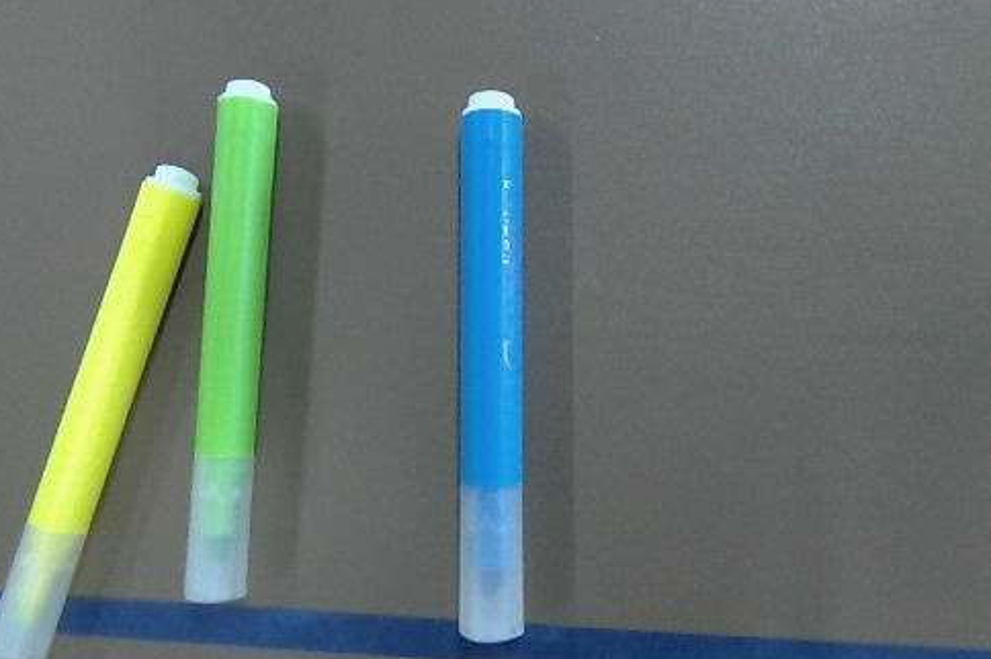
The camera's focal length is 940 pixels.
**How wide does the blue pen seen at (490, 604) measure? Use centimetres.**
1.5 centimetres.

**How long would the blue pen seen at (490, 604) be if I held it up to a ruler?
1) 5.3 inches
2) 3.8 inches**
1

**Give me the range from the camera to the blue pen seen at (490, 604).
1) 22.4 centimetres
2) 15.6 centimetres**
1

